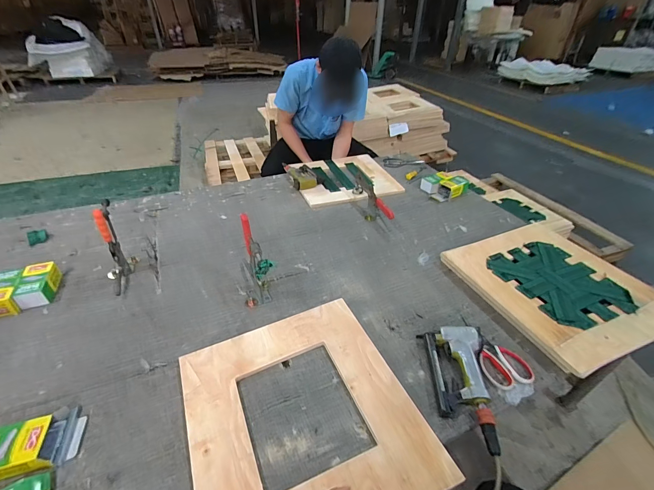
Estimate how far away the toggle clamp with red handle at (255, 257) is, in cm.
77.4
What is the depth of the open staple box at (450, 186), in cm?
132.1
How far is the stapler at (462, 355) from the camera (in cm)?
66.9
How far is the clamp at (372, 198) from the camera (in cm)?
117.9
